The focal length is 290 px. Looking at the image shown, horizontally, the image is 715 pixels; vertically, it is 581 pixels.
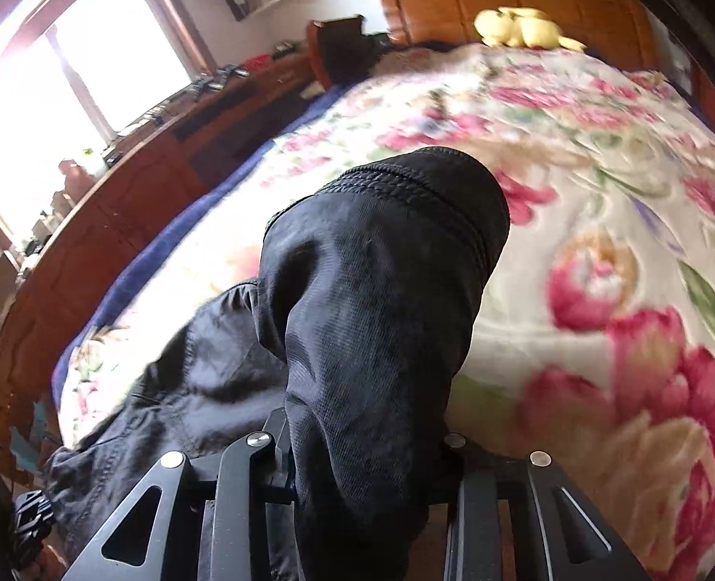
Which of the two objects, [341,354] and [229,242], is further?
[229,242]

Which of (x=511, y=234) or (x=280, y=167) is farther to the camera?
(x=280, y=167)

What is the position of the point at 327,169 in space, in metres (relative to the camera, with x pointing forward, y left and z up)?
(0.434, 0.047, 0.191)

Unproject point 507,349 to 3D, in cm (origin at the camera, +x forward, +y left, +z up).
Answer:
(16.7, -9.6, -3.6)

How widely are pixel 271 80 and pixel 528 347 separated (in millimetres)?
1457

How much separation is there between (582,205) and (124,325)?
0.630 metres

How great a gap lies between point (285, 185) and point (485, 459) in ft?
1.549

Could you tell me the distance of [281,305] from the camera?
9.8cm

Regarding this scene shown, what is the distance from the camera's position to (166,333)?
0.310m

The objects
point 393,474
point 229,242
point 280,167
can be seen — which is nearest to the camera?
point 393,474

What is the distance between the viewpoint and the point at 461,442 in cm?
7.7

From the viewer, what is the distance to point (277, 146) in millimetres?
623

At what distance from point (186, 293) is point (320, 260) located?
0.340 meters

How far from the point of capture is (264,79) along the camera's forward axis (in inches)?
40.82

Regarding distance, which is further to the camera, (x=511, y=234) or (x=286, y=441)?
(x=511, y=234)

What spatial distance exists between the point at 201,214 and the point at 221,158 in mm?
644

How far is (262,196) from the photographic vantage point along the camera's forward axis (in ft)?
1.491

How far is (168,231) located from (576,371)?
0.637 metres

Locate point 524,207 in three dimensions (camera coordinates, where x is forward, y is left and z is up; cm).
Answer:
(24.1, -15.9, 8.2)

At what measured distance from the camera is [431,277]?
8.3 cm

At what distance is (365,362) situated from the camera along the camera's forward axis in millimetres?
75

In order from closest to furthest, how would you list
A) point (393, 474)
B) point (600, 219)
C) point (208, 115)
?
point (393, 474), point (600, 219), point (208, 115)

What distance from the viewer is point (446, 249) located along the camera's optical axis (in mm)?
87
